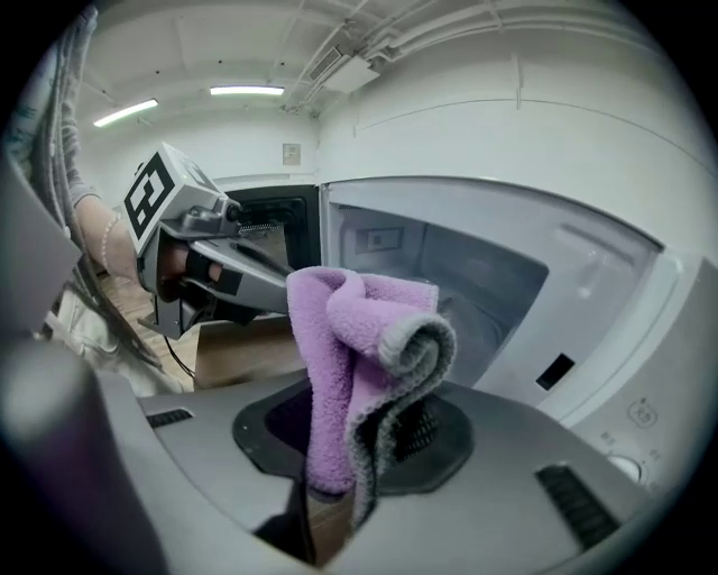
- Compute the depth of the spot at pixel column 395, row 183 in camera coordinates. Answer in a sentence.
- I'd say 12.9 cm.
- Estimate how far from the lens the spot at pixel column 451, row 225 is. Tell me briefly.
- About 9.6 cm.
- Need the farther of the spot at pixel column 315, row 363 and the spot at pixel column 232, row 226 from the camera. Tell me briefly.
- the spot at pixel column 232, row 226
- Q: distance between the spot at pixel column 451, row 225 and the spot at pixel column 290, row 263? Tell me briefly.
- approx 28.5 cm
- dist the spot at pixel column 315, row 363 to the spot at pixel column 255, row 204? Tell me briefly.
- About 26.8 cm, straight-line.
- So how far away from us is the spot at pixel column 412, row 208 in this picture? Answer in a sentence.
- The camera is 12.0 cm from the spot at pixel column 412, row 208.
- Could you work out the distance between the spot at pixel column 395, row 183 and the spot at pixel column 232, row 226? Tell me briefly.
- Close to 16.9 cm.
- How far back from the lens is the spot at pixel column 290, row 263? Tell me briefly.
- Estimated at 30.8 cm.
